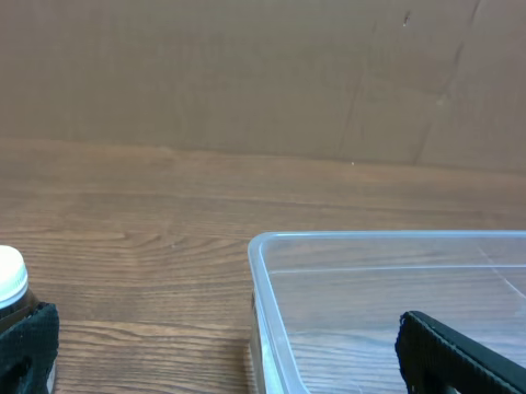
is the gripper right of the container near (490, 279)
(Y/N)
N
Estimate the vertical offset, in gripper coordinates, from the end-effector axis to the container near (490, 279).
12.4 centimetres down
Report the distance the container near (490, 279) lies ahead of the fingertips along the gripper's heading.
17.0 centimetres
